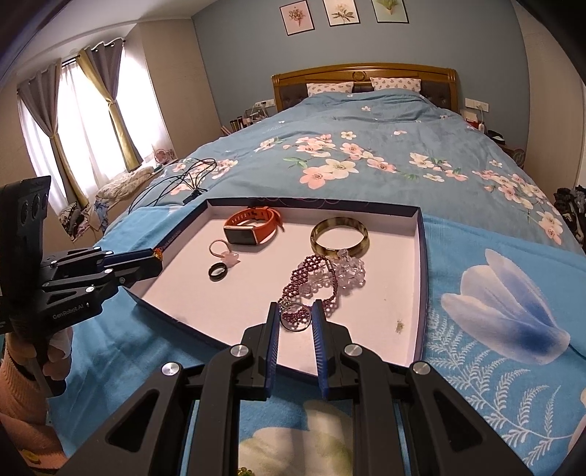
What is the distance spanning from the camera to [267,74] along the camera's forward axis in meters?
1.857

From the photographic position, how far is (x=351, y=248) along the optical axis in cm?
21.2

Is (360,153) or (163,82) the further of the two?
(163,82)

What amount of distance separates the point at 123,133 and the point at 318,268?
106.31 inches

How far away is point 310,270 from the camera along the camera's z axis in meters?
0.201

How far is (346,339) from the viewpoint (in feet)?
0.279

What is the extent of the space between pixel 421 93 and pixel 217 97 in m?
2.369

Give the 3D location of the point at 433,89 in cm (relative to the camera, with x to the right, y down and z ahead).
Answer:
(116.7, -138.0, 123.5)

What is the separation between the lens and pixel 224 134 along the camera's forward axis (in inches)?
101.93

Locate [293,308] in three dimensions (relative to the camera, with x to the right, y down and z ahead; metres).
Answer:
(-0.001, 0.045, 0.184)

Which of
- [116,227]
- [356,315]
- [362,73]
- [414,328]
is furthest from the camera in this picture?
[362,73]

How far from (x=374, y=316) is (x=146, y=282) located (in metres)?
0.262

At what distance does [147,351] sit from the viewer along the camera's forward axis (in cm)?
17.4

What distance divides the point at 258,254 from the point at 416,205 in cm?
31.4

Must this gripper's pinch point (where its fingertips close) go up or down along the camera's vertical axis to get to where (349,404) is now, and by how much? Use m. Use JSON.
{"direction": "down", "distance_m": 0.062}

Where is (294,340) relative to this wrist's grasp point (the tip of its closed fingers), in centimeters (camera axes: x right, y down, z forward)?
(-0.1, 3.0, 3.6)

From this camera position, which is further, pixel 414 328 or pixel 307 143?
pixel 307 143

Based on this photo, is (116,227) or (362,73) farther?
(362,73)

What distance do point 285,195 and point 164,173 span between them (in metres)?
0.889

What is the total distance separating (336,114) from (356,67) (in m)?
1.040

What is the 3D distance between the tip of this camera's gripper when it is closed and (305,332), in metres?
0.047

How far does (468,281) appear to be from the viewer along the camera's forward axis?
0.163 metres

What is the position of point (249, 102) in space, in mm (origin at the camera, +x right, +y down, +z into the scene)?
(-526, -1779, 2184)

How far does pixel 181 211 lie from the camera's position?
370mm

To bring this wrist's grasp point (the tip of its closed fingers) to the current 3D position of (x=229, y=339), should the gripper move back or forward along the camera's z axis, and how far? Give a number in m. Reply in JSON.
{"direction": "forward", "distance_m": 0.045}

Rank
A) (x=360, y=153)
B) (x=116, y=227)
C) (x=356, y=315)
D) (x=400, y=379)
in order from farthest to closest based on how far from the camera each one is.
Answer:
(x=360, y=153) → (x=116, y=227) → (x=356, y=315) → (x=400, y=379)

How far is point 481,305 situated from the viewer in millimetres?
141
